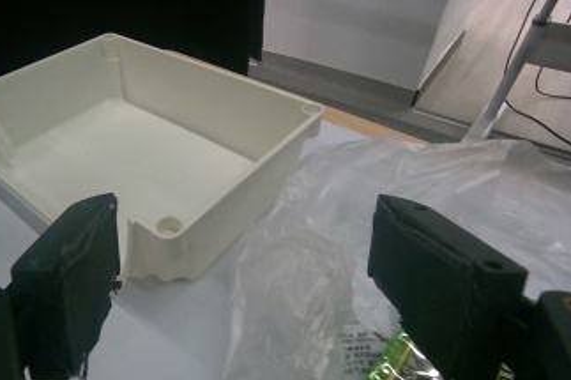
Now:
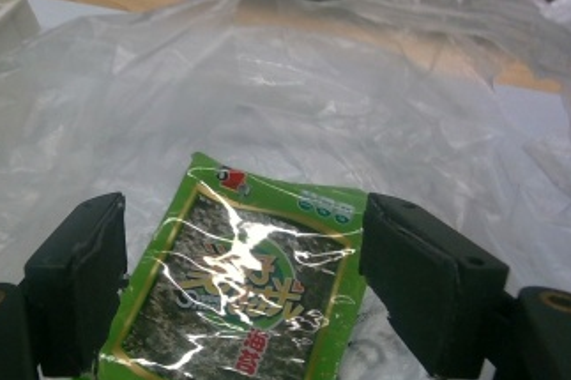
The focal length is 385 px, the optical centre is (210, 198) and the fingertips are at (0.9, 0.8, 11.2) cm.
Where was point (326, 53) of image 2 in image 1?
[562, 204]
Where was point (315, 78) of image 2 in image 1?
[550, 221]
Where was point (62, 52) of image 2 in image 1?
[360, 157]
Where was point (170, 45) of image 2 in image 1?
[445, 171]
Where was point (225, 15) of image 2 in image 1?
[493, 160]
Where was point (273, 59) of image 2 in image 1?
[517, 199]
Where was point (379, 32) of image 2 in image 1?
out of view
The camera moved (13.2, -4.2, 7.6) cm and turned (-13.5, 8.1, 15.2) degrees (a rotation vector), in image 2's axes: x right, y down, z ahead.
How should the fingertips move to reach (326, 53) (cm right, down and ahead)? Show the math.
Match in image 1: (562, 204)
Lens distortion: small
Corrected for the turn = (562, 204) rotated by (13.5, -8.1, -15.2) degrees = (466, 36)
Shift in x = 466 − 326 = 140 px
Pixels from centre = 466 − 210 = 256 px
Depth = (focal length × move right − pixels from centre × move ahead) / shift = (385 × 13.2 − 256 × 7.6) / 140 = (5082 − 1945.6) / 140 = 3136.4 / 140 = 22.4 cm
Right of the camera = (x − centre x) × depth / focal length = (326 − 210) × 22.4 / 385 = 6.7 cm
Down from the camera = (y − centre y) × depth / focal length = (53 − 198) × 22.4 / 385 = -8.4 cm
Offset = (right, down, depth) − fingertips = (6.7, -8.4, 22.4) − (0.9, 0.8, 11.2) = (5.8, -9.2, 11.2) cm
Between the fingers? no
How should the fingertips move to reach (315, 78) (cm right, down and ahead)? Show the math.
Match in image 1: (550, 221)
Lens distortion: small
Corrected for the turn = (550, 221) rotated by (13.5, -8.1, -15.2) degrees = (458, 55)
Shift in x = 458 − 315 = 143 px
Pixels from centre = 458 − 210 = 248 px
Depth = (focal length × move right − pixels from centre × move ahead) / shift = (385 × 13.2 − 248 × 7.6) / 143 = (5082 − 1884.8) / 143 = 3197.2 / 143 = 22.4 cm
Right of the camera = (x − centre x) × depth / focal length = (315 − 210) × 22.4 / 385 = 6.1 cm
Down from the camera = (y − centre y) × depth / focal length = (78 − 198) × 22.4 / 385 = -7.0 cm
Offset = (right, down, depth) − fingertips = (6.1, -7.0, 22.4) − (0.9, 0.8, 11.2) = (5.2, -7.8, 11.2) cm
Between the fingers? no
